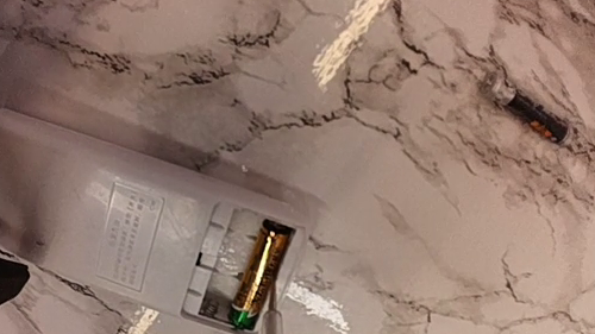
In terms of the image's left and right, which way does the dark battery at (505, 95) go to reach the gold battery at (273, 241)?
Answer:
left
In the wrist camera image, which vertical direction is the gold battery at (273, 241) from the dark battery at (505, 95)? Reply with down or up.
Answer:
down
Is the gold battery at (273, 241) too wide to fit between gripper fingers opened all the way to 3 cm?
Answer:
no
